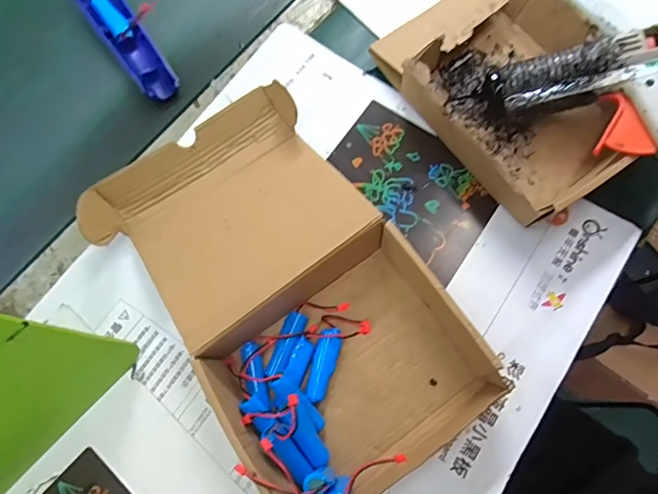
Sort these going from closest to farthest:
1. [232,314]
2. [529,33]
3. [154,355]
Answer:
1. [232,314]
2. [154,355]
3. [529,33]

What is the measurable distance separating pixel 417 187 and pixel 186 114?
0.718 ft

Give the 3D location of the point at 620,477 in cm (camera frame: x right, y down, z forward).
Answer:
(28.2, 22.3, 42.1)

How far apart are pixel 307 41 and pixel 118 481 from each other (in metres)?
0.390

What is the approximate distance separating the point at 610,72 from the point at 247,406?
363mm

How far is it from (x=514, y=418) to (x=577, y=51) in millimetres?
284

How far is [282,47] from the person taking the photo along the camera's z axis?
1.420 ft

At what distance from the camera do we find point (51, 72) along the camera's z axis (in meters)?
0.458

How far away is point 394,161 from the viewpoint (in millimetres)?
398

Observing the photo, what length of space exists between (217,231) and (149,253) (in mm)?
53

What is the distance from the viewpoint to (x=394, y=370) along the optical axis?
0.348 metres

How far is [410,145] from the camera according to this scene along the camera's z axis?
40.1 centimetres

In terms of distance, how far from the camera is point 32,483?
354 mm

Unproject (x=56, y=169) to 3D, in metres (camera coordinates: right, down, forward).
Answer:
(-0.235, -0.068, 0.430)

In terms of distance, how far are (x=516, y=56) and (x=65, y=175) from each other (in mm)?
417

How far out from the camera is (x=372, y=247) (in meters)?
0.369

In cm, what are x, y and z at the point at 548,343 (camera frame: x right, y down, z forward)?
(16.8, 7.4, 33.9)

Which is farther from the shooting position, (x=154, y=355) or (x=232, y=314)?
(x=154, y=355)

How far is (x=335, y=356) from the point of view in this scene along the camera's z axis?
0.349 meters

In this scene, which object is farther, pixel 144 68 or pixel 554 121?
pixel 144 68

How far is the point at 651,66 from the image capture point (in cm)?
32.0

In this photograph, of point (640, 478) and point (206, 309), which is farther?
point (640, 478)

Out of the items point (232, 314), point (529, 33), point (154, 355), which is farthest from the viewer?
point (529, 33)
